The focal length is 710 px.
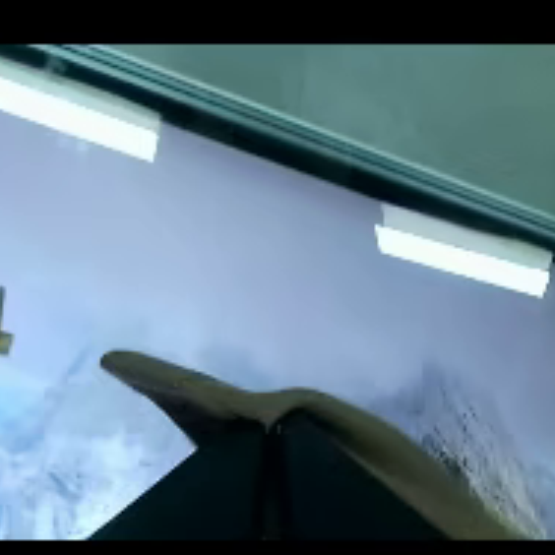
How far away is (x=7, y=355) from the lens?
707mm

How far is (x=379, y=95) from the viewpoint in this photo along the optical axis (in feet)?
3.46

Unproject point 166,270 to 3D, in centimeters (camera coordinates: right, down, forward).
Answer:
(-13.1, -0.9, 84.0)

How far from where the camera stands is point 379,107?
1071 mm

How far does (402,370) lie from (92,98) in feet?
1.78

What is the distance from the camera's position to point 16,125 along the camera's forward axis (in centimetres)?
86.2

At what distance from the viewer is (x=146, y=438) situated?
71.5 cm

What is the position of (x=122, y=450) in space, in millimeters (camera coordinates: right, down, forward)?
(-155, 172, 699)

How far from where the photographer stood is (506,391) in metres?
0.94

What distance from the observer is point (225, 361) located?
0.80 metres

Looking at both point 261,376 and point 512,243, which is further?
point 512,243

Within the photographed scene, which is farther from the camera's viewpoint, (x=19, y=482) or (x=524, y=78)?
(x=524, y=78)

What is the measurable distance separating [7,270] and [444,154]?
0.69 m

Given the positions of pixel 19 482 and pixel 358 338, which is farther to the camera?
pixel 358 338

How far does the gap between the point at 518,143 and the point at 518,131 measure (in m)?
0.02

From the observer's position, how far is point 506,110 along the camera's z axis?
3.511 feet

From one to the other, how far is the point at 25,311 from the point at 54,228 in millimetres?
115

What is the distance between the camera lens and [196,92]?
1016 millimetres

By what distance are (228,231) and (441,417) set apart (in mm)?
353

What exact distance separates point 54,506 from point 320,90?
0.69 metres

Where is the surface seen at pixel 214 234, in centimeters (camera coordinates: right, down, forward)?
(-8.0, -5.4, 90.0)
